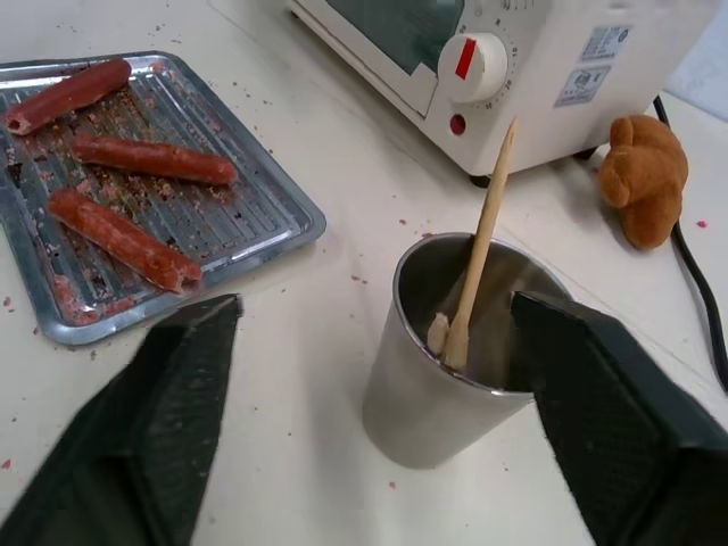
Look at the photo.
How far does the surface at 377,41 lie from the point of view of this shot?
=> 13.7 in
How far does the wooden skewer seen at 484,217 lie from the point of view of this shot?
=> 6.3 in
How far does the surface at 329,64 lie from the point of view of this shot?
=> 16.5 in
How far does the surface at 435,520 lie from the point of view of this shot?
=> 7.3 in
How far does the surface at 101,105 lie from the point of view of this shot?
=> 11.7 in
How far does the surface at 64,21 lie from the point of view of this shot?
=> 14.2 in
